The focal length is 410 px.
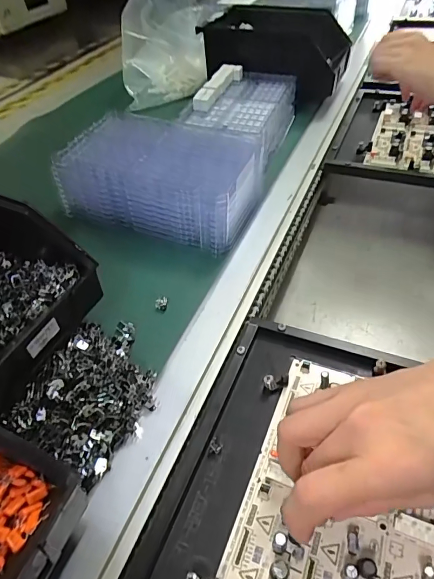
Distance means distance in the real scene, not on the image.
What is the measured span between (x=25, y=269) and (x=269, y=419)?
0.809 ft

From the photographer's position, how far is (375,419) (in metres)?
0.205

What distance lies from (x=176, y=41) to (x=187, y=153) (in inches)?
13.85

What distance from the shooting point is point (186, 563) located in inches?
9.91

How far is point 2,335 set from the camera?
0.337 m

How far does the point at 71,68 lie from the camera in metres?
2.229

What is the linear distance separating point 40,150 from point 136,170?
364 mm

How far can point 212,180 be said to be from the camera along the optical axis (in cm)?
40.8

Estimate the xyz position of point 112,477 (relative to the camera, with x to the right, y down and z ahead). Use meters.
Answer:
(-0.073, 0.131, 0.284)

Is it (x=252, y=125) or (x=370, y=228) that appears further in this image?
(x=370, y=228)

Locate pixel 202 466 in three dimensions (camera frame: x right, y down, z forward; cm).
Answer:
(-1.1, 12.6, 29.0)

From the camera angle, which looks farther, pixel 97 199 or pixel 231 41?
pixel 231 41

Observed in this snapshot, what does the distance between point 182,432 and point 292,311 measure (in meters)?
0.262

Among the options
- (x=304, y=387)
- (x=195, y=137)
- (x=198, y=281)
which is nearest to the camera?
(x=304, y=387)

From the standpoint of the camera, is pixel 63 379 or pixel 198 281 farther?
pixel 198 281

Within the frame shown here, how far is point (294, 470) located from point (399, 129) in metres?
0.528

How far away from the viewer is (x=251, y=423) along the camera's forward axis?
0.309 metres

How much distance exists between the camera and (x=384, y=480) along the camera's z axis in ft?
0.617

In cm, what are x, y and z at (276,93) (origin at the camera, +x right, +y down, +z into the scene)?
(8.3, -27.5, 56.9)

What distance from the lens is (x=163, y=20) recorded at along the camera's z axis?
65.6cm

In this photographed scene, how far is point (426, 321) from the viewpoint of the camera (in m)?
0.490

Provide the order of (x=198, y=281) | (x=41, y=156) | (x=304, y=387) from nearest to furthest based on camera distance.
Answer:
(x=304, y=387) < (x=198, y=281) < (x=41, y=156)

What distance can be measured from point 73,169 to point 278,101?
0.297m
